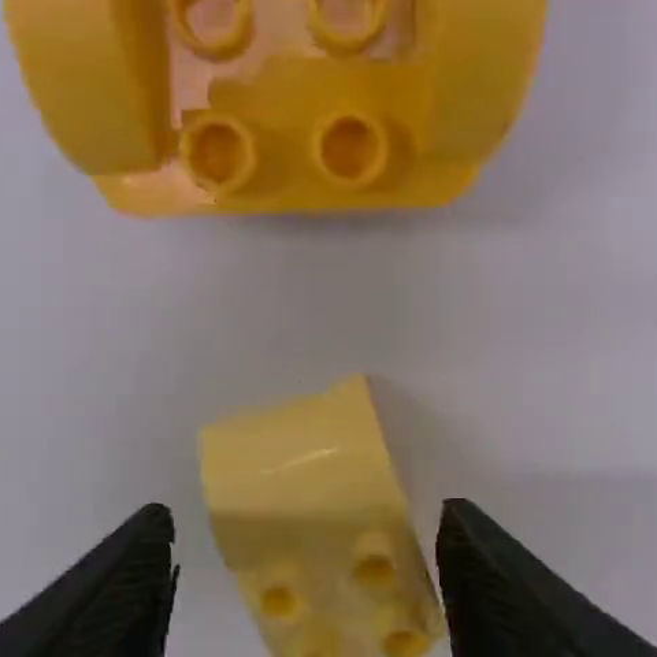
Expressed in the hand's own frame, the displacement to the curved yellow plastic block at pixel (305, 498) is 1 millimeter left, 14 millimeters up and 7 millimeters back.
